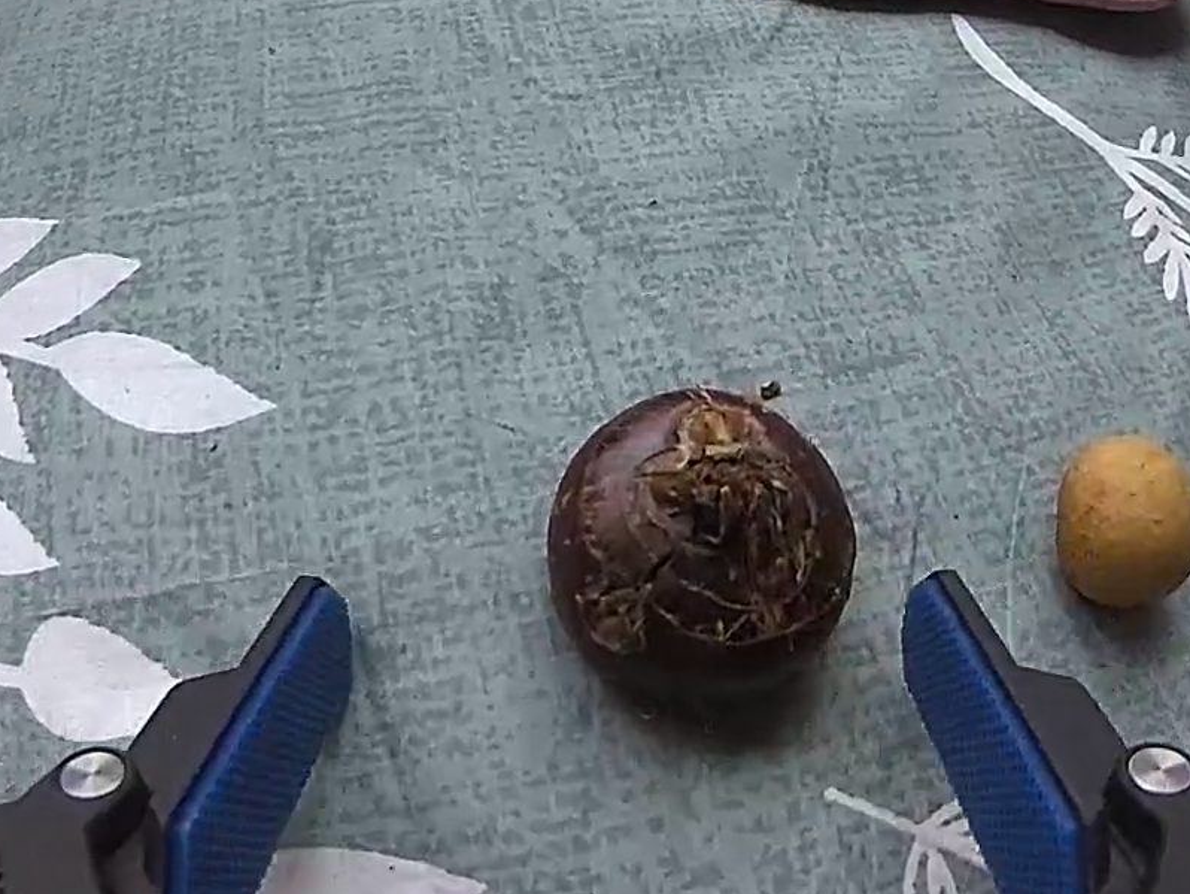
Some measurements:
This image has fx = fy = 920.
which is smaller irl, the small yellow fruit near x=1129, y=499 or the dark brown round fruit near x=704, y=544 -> the small yellow fruit
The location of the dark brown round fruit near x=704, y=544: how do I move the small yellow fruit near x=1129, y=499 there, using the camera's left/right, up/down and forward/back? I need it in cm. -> 6.6 cm left, then 0.1 cm down, then 1.1 cm back
